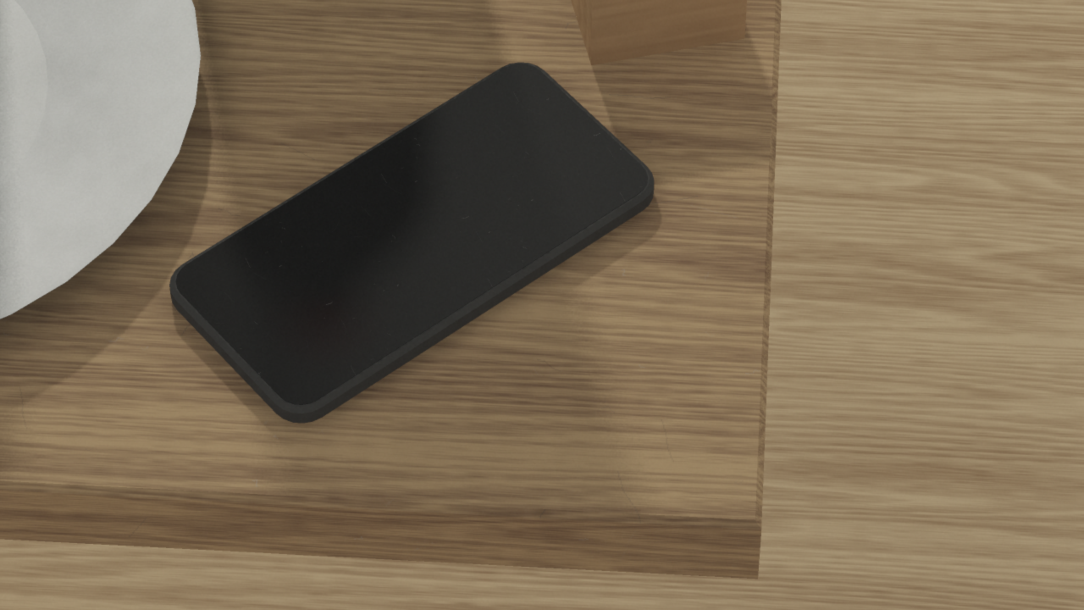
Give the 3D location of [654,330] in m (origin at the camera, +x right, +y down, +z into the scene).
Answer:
(0.034, 0.008, 1.273)

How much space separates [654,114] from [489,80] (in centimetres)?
5.3

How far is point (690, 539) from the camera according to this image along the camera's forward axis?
4.061ft

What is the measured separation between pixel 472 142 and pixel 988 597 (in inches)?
30.52

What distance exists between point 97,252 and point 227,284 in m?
0.040

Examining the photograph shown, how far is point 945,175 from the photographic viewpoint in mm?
2179

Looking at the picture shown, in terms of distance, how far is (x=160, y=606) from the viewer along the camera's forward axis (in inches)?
79.43

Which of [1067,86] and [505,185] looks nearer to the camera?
[505,185]

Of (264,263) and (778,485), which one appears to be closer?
(264,263)

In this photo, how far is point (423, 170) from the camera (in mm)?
1301

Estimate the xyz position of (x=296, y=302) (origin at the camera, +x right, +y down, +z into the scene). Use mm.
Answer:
(-74, -1, 1269)

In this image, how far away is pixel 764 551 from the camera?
6.682 feet

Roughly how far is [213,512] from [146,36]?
0.564 ft

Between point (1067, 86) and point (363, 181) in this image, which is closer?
point (363, 181)

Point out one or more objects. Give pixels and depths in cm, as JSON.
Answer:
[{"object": "phone", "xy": [410, 241], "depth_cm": 128.4}]

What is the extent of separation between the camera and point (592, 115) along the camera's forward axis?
1.316 metres

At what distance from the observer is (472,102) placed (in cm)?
131.7

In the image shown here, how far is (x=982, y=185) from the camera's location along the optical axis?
2.175 meters
